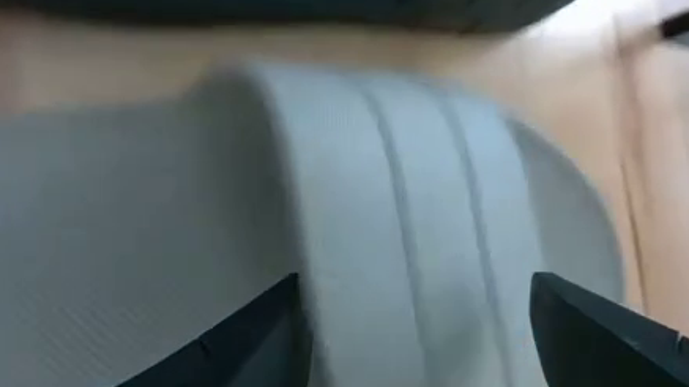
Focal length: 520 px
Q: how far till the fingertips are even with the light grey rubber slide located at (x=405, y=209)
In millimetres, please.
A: Something like 11 millimetres.
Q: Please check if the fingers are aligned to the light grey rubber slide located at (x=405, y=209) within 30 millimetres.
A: yes
